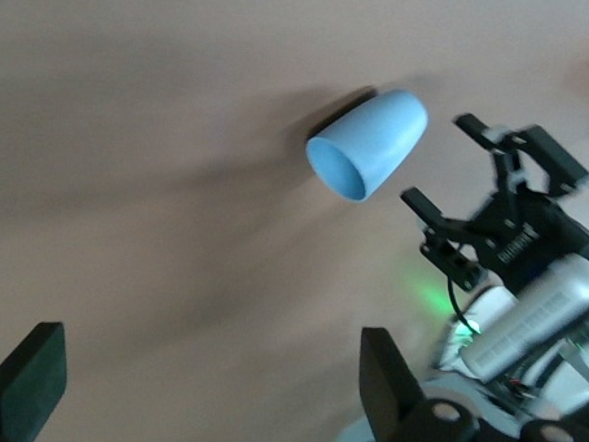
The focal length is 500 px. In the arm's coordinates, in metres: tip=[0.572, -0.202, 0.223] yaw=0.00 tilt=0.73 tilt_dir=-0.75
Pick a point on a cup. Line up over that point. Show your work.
Cup: pixel (357, 152)
Going straight down, the gripper lands at: (34, 108)
Error right in the picture ≈ 0.250 m
Error up in the picture ≈ -0.095 m
Picture right, in the arm's axes = (cos(yaw), sin(yaw)) = (cos(0.00), sin(0.00)) = (1.000, 0.000)
Picture up, in the arm's axes = (-sin(yaw), cos(yaw)) = (0.000, 1.000)
Move = error right · picture right + error up · picture up = 0.250 · (1.000, 0.000) + (-0.095) · (0.000, 1.000) = (0.250, -0.095) m
New position = tip + move = (0.572, -0.202) + (0.250, -0.095) = (0.822, -0.297) m
Distance to move = √(0.250² + (-0.095)²) = 0.267 m
Lined up already (within 0.02 m)? 0.267 ≥ 0.02, so no
